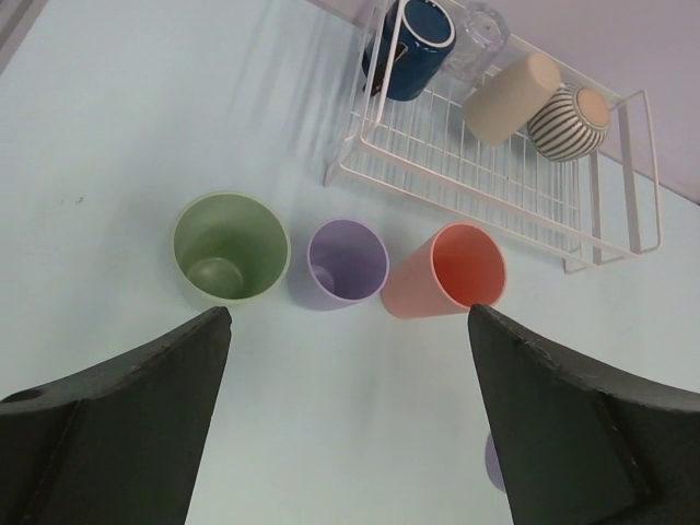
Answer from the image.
Which side edge, left or right, could the pale green plastic tumbler reach only after the longer sideways trip? Right.
Treating the picture as a map oriented with north at the top, which is further south: the pale green plastic tumbler or the navy mug? The pale green plastic tumbler.
If this picture were rotated 180 degrees, would the pale green plastic tumbler end up to the left or right of the navy mug? Right.
